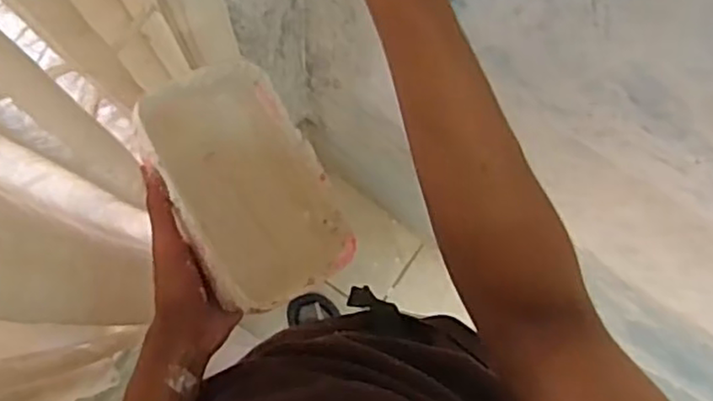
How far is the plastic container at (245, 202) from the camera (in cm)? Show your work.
Edge pixels: (189, 75), (300, 294)
True span ≈ 19.6 cm
Span in the image = √((300 - 189)² + (294 - 75)²) = 246 px
Focal length ≈ 670 px
Distance from the camera = focal length × true span / span in the image = 670 × 19.6 / 246 = 53.4 cm
